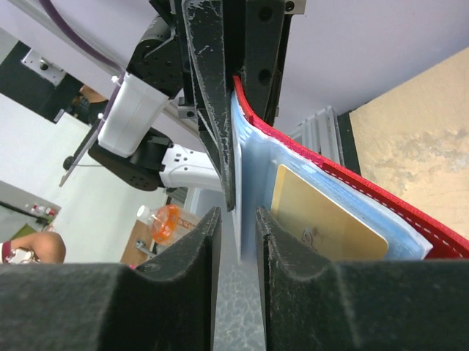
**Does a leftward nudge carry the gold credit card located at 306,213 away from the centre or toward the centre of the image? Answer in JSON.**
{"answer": "toward the centre"}

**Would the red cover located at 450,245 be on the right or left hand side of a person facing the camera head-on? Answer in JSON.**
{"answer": "left"}

